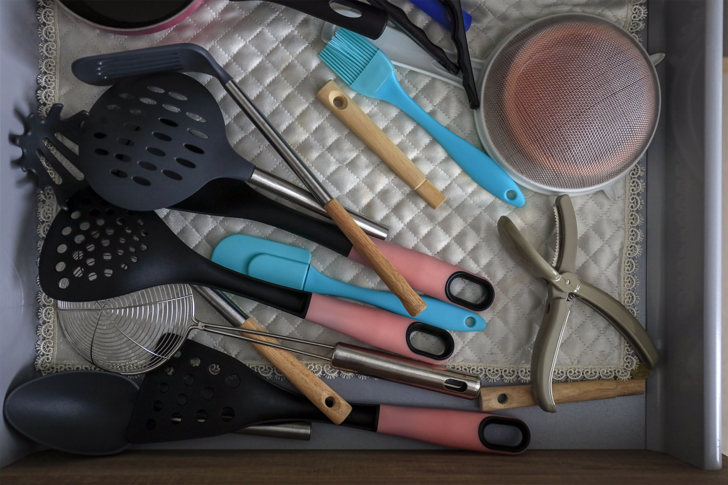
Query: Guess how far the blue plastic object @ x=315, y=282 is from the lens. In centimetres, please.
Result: Depth: 46.6 centimetres.
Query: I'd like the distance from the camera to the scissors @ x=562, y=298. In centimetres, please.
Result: 45.6 centimetres or so.
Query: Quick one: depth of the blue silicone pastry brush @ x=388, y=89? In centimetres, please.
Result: The blue silicone pastry brush @ x=388, y=89 sits about 47.3 centimetres away.
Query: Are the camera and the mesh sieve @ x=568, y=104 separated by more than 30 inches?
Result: No.
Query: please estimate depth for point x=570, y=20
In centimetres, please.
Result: 46.2 centimetres, roughly.
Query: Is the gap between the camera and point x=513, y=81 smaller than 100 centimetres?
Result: Yes.
